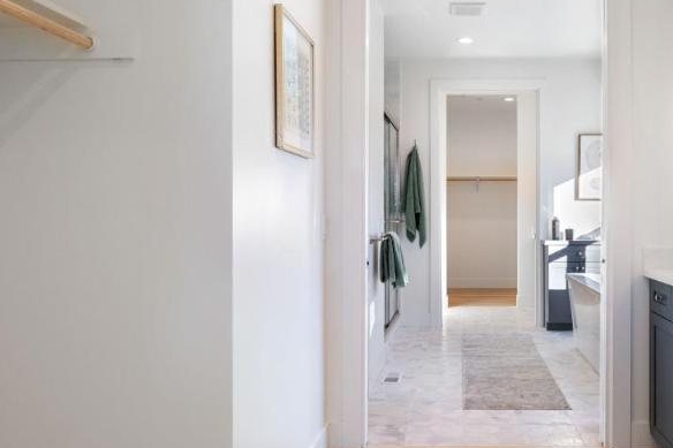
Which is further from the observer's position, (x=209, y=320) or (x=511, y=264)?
(x=511, y=264)

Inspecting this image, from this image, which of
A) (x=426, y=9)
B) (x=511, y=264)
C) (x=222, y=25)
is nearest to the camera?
(x=222, y=25)

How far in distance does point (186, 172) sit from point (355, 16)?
153 cm

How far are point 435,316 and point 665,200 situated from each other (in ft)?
11.9

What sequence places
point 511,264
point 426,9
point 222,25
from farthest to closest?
point 511,264 > point 426,9 > point 222,25

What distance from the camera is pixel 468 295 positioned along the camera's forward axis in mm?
8952

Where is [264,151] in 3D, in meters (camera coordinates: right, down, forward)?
(-0.21, -0.23, 2.15)

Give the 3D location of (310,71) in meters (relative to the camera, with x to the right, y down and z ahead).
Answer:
(-0.09, -0.60, 2.71)

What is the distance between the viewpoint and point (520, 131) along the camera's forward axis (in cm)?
648

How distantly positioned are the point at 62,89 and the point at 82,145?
157mm

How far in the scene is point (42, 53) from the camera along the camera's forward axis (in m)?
1.90

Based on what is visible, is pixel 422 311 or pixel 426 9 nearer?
pixel 426 9

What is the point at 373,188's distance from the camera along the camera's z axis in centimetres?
448

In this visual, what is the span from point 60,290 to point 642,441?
2.43 meters

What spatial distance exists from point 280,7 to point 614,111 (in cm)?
158

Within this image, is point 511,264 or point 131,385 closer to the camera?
point 131,385

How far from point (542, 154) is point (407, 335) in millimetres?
2165

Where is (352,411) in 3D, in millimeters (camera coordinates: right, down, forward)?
(84, 849, 3093)

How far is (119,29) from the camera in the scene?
189 cm

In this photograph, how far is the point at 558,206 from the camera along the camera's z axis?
20.4 ft

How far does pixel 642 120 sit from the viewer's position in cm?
286

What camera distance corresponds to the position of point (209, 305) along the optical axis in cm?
186

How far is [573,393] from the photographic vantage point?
3.87m
